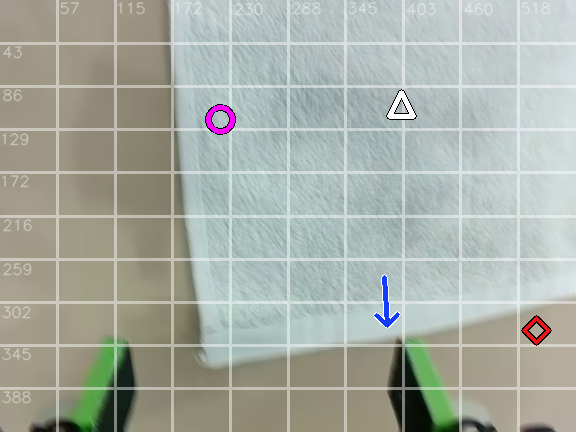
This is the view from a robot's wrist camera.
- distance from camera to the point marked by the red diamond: 0.22m
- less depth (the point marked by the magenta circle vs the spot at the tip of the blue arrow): The point marked by the magenta circle
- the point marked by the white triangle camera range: 0.16m
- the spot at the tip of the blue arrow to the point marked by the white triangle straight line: 0.09m
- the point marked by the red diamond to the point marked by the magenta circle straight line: 0.20m
